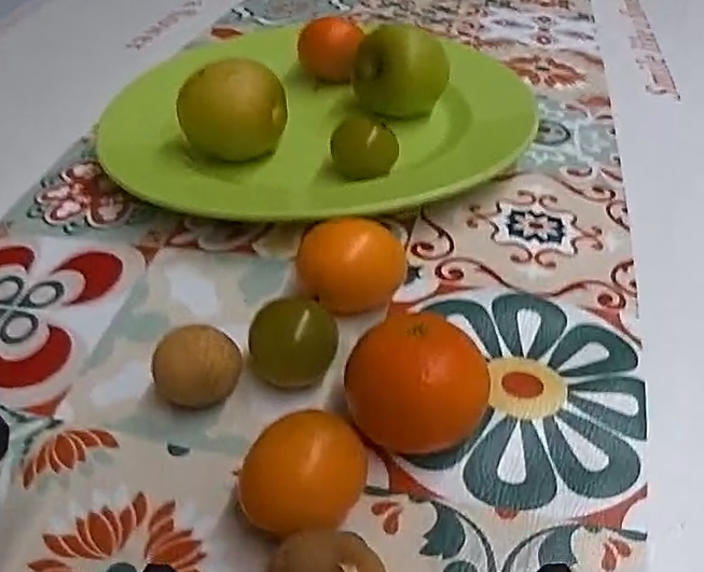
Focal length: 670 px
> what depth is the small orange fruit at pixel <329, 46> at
The range from the camera to the small orange fruit at pixel <329, 46> is 13.9 inches.
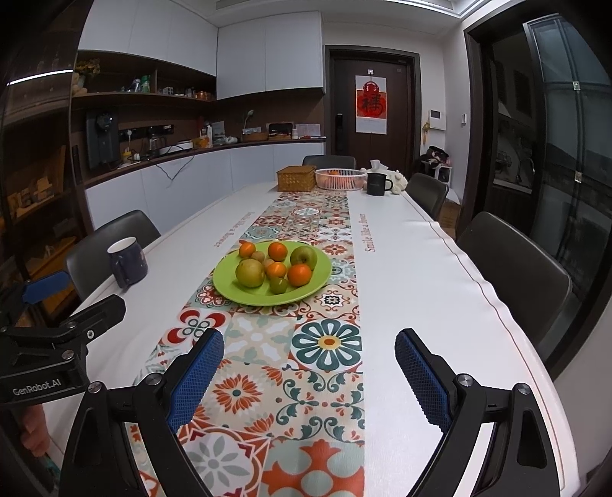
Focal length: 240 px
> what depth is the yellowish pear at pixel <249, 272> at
The range from the camera to the yellowish pear at pixel <249, 272> is 15.0 inches.
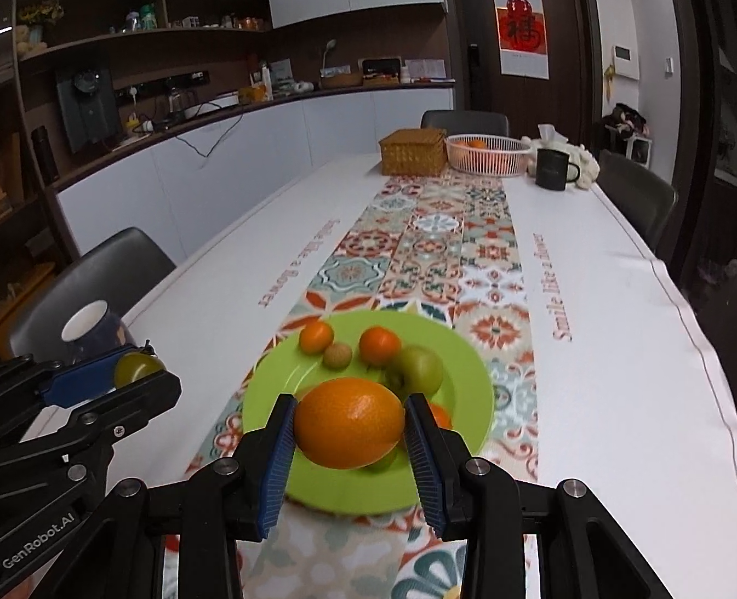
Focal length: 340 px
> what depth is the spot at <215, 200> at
The range from the camera to the spot at <215, 200> is 49.4 inches.
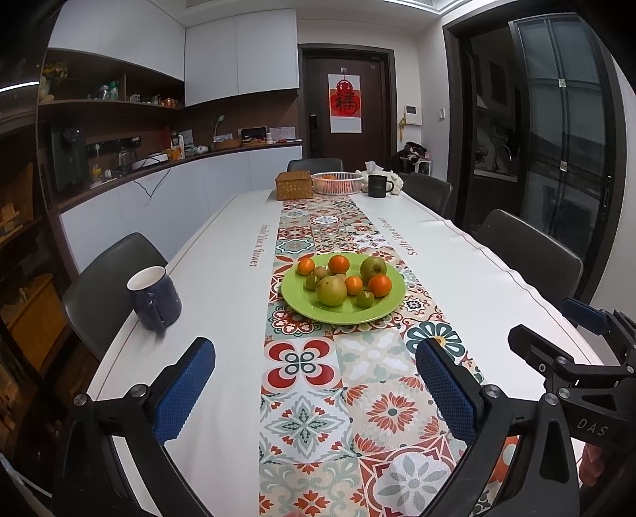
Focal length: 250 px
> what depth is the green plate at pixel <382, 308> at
The range from the camera to the green plate at pixel <382, 308> is 14.5 inches.
